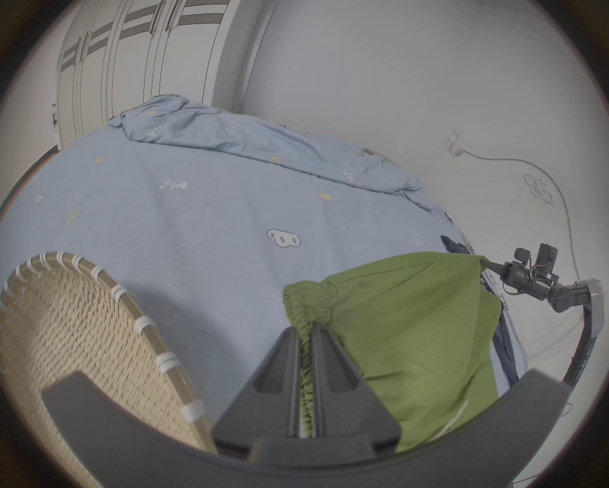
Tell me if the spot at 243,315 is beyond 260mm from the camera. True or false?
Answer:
False
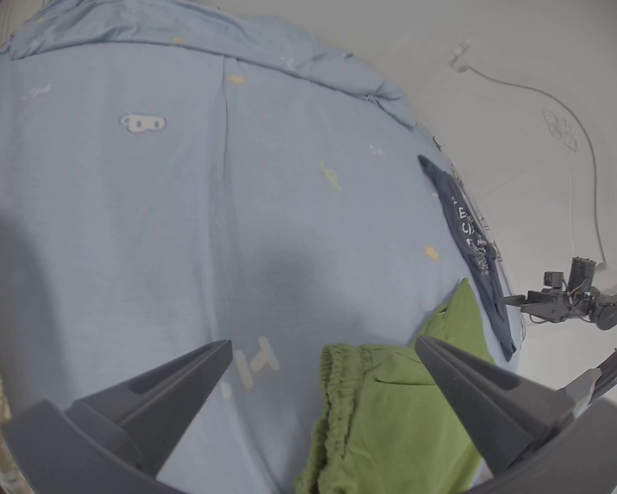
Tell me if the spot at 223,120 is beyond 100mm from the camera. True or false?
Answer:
True
